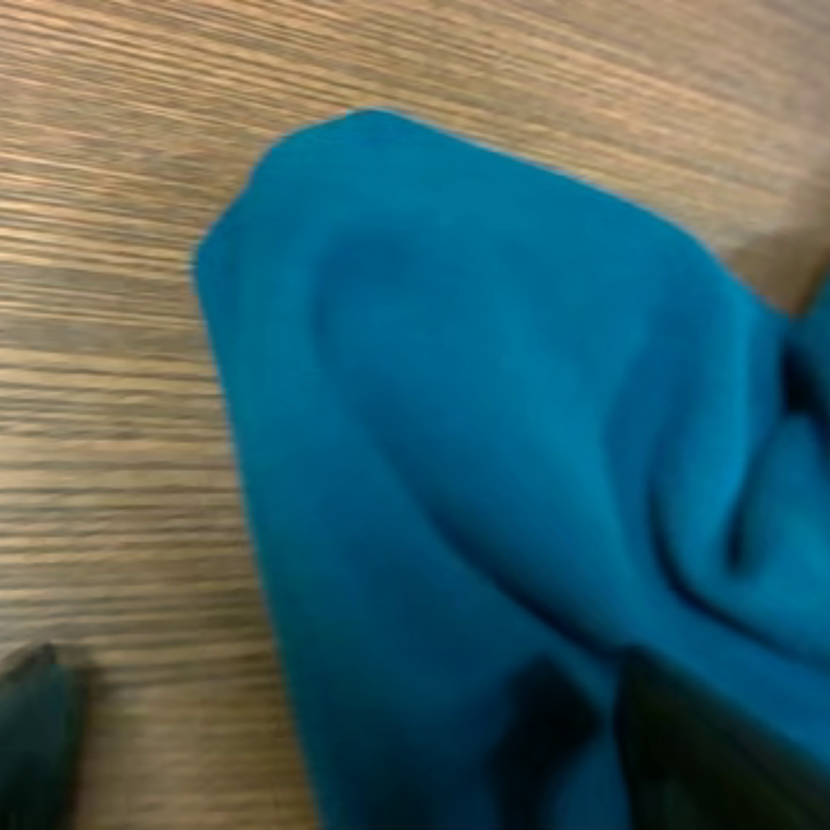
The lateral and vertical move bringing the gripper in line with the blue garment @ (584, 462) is 4 centimeters to the right and 1 centimeter up.
